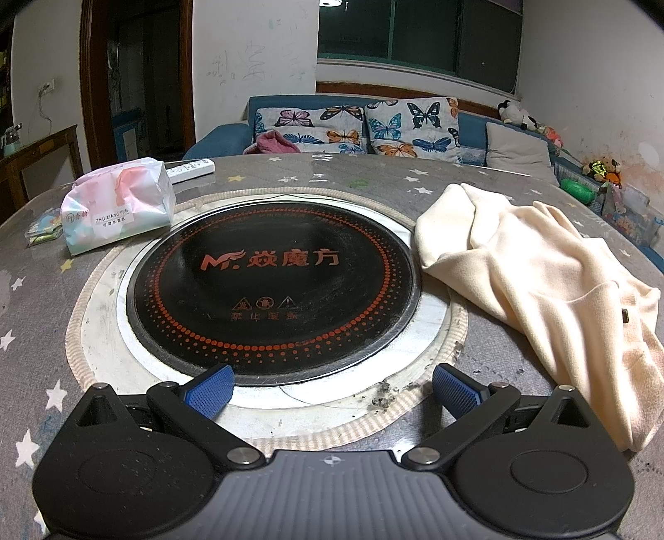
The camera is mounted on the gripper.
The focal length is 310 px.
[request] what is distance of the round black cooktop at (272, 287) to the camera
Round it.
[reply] The camera sees the round black cooktop at (272, 287) at a depth of 0.22 m.
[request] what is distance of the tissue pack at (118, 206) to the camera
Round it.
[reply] The camera sees the tissue pack at (118, 206) at a depth of 0.23 m.
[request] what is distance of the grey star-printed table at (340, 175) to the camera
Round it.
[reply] The camera sees the grey star-printed table at (340, 175) at a depth of 0.41 m.
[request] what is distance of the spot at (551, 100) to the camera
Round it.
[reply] The camera sees the spot at (551, 100) at a depth of 1.81 m.
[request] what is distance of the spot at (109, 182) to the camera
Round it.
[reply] The camera sees the spot at (109, 182) at a depth of 0.22 m.
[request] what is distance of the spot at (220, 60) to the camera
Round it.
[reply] The camera sees the spot at (220, 60) at a depth of 1.38 m.
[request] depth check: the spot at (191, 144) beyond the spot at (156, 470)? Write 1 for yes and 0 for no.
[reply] 1
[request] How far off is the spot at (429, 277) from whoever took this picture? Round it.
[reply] The estimated depth of the spot at (429, 277) from the camera is 0.23 m.
